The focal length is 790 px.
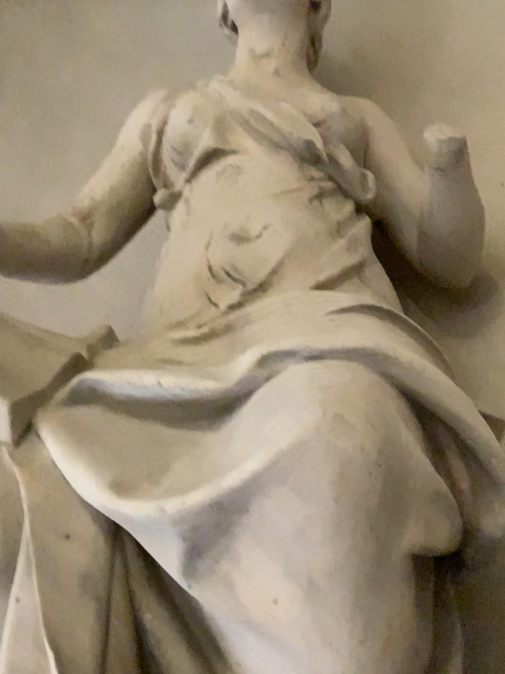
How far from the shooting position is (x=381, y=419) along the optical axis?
1.19 m

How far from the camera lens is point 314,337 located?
136 centimetres

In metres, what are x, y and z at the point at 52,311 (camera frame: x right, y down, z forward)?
(-0.69, -0.09, 2.76)

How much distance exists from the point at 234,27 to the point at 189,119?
559 mm

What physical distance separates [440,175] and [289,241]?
1.50ft

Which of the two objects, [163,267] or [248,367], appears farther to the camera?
[163,267]

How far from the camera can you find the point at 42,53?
10.5ft

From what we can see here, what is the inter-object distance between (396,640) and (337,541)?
0.21 metres

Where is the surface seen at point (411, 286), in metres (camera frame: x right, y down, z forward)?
(0.50, -0.16, 2.47)

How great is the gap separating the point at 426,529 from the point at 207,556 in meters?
0.36

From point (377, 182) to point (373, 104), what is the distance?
2.47 ft

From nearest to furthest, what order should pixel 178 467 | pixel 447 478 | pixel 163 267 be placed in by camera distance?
pixel 178 467 → pixel 447 478 → pixel 163 267

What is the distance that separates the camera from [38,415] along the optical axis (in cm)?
143

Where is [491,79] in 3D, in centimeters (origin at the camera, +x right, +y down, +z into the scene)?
(82, -88, 270)

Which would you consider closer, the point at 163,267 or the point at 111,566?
the point at 111,566

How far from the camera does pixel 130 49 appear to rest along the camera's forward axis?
329cm

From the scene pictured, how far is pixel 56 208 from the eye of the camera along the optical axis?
2946 millimetres

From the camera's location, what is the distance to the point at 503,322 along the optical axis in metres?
2.36

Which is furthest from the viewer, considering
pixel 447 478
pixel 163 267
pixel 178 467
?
pixel 163 267

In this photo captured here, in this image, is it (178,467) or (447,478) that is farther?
(447,478)

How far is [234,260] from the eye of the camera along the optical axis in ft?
6.24

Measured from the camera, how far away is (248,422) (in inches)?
46.7

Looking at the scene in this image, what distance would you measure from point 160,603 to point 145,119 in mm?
1557
